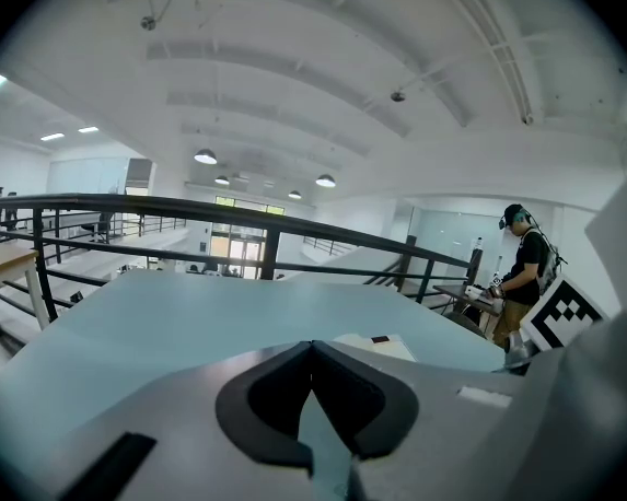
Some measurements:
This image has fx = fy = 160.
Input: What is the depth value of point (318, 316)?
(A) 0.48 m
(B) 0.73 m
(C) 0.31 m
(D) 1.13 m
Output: A
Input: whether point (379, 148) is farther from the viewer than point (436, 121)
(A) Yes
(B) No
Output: A
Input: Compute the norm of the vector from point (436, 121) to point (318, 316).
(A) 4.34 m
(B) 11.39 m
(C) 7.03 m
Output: A
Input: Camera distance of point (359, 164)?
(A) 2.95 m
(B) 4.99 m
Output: B
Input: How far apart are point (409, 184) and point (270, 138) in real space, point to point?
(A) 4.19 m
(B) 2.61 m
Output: A
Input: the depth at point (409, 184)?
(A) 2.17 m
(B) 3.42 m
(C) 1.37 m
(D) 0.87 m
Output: B
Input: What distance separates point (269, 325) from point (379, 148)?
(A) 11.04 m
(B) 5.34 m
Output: B
